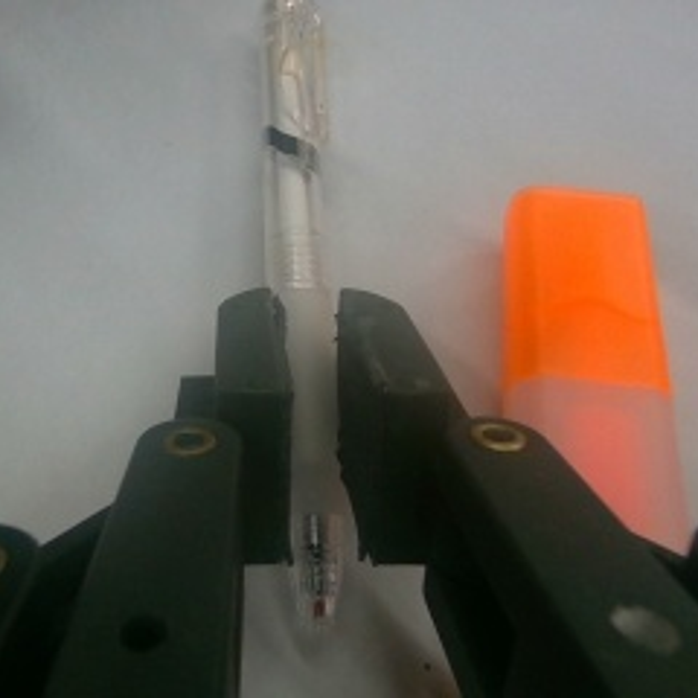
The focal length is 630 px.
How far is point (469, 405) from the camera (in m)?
0.111
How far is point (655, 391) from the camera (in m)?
0.097
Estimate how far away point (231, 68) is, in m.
0.157
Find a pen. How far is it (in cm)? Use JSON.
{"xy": [298, 109], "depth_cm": 14.0}
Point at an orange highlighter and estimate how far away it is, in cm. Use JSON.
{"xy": [586, 370], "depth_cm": 9.7}
